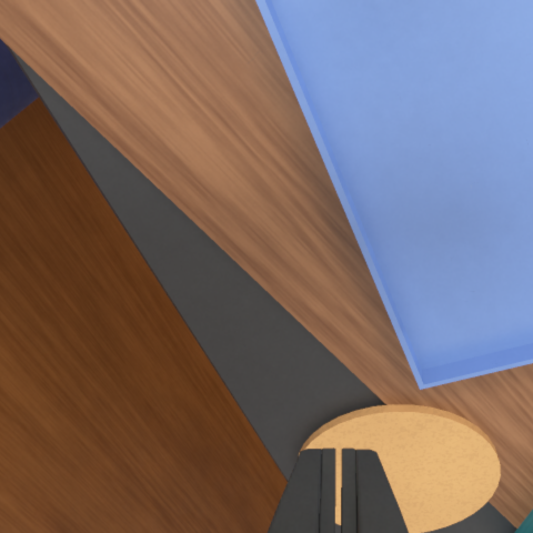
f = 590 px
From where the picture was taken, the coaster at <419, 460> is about 26.9 cm away.
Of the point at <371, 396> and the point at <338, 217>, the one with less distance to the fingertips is the point at <338, 217>.
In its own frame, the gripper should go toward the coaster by 3.7 cm right and 13.6 cm down.
